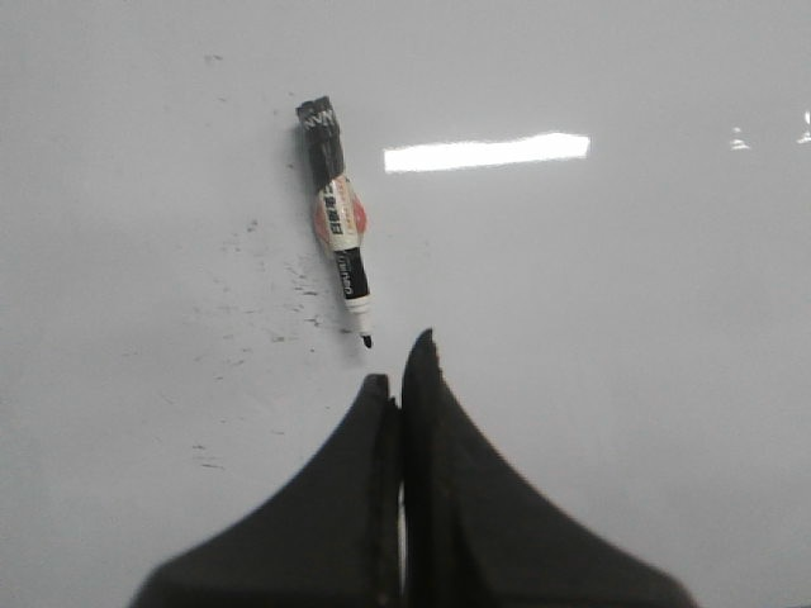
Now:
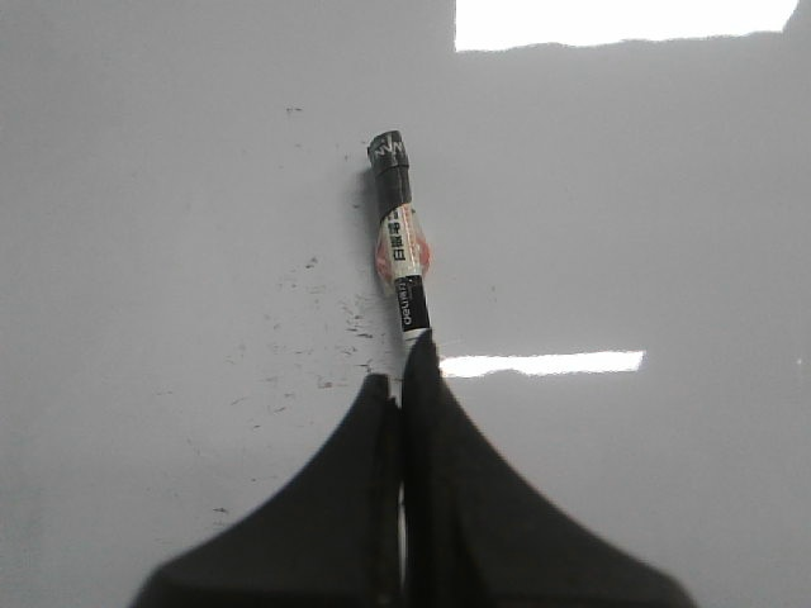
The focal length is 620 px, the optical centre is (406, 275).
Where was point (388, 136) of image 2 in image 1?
[317, 104]
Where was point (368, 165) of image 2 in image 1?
[298, 123]
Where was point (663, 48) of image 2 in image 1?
out of view
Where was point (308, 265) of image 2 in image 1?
[249, 228]
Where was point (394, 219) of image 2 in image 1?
[329, 193]
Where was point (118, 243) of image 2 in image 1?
[53, 217]
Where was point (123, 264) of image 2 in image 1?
[63, 237]
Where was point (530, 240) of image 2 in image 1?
[463, 193]
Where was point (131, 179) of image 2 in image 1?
[51, 148]
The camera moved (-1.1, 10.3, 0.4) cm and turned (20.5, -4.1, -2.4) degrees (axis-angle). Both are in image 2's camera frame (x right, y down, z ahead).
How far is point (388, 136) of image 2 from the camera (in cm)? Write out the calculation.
Same point in image 1: (317, 104)
Lens distortion: small
With the camera's turn undone = (317, 104) rotated by (-20.5, 4.1, 2.4) degrees = (367, 328)
Parallax in y = 328 − 136 = 192 px
Pixels from centre = 328 − 275 = 53 px
Depth = (focal length × move down − pixels from centre × move ahead) / parallax = (620 × 10.3 − 53 × 0.4) / 192 = (6386 − 21.2) / 192 = 6364.8 / 192 = 33.1 cm
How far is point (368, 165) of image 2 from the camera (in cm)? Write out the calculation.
Same point in image 1: (298, 123)
Lens distortion: small
With the camera's turn undone = (298, 123) rotated by (-20.5, 4.1, 2.4) degrees = (347, 345)
Parallax in y = 345 − 165 = 180 px
Pixels from centre = 345 − 275 = 70 px
Depth = (focal length × move down − pixels from centre × move ahead) / parallax = (620 × 10.3 − 70 × 0.4) / 180 = (6386 − 28) / 180 = 6358 / 180 = 35.3 cm
